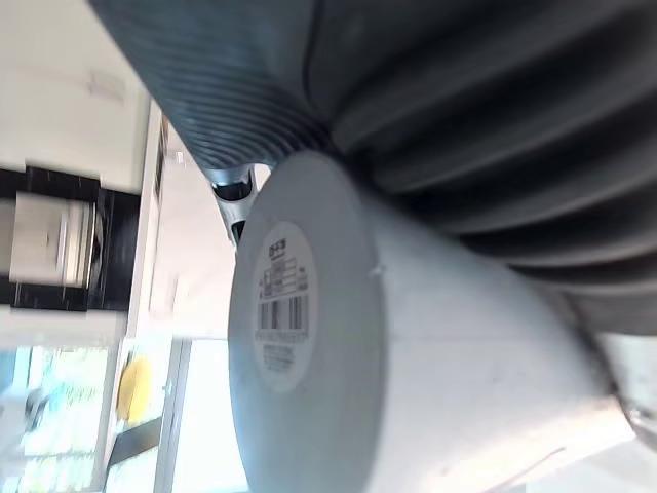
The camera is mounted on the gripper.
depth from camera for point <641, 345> 6 centimeters.
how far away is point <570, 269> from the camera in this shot 6 centimeters.
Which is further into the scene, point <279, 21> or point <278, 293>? Point <278, 293>.
